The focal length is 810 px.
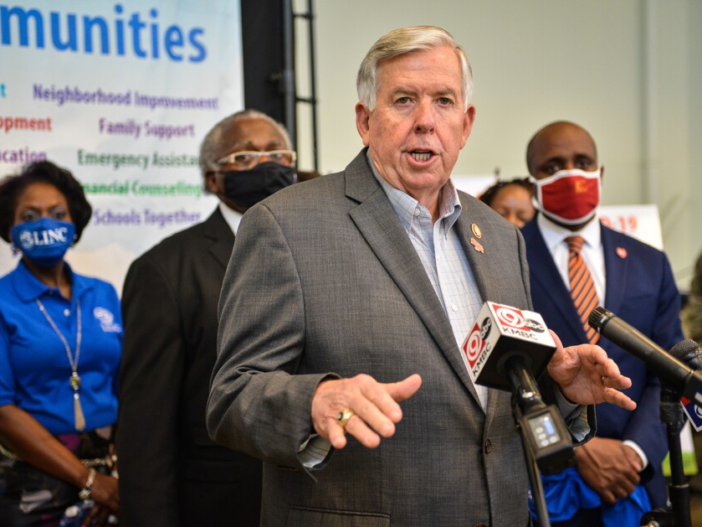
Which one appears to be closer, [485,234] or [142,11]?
[485,234]

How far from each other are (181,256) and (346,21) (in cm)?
412

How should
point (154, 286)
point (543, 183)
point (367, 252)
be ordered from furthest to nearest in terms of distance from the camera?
point (543, 183) > point (154, 286) > point (367, 252)

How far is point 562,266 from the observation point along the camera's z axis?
314 centimetres

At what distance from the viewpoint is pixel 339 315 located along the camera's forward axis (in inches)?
70.7

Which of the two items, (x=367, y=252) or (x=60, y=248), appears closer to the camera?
(x=367, y=252)

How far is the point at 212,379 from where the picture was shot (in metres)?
1.87

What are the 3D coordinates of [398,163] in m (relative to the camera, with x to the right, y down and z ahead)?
(0.12, -0.24, 1.98)

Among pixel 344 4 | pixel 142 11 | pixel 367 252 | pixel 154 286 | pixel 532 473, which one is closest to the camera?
pixel 532 473

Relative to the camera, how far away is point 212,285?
2.83 metres

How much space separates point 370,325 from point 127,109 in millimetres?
2761

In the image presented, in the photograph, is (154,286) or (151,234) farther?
(151,234)

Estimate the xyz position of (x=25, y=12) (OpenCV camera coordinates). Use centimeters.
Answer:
(-154, -118, 383)

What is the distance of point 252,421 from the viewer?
1.64m

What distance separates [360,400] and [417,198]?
765 millimetres

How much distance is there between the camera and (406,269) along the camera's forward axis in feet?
6.14

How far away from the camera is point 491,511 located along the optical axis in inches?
72.7

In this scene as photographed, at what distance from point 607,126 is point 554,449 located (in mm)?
7306

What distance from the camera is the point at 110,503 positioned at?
317cm

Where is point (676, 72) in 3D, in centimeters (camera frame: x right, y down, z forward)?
(332, -195, 833)

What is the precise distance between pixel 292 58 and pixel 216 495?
8.71 ft

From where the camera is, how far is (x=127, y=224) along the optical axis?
13.6 ft

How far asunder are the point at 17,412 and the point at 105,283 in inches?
32.1
